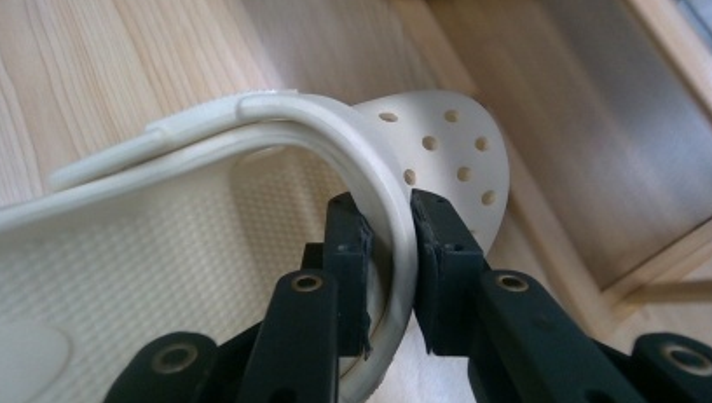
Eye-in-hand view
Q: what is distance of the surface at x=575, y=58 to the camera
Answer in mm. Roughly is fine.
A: approximately 294 millimeters
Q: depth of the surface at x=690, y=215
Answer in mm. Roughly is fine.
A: approximately 274 millimeters
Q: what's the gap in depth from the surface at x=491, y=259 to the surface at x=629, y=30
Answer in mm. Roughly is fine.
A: approximately 80 millimeters
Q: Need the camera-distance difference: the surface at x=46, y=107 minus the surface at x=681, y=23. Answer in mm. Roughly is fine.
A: approximately -124 millimeters
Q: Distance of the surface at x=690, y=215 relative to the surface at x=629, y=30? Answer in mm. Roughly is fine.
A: approximately 159 millimeters
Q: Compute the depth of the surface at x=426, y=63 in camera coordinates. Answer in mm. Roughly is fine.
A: approximately 265 millimeters
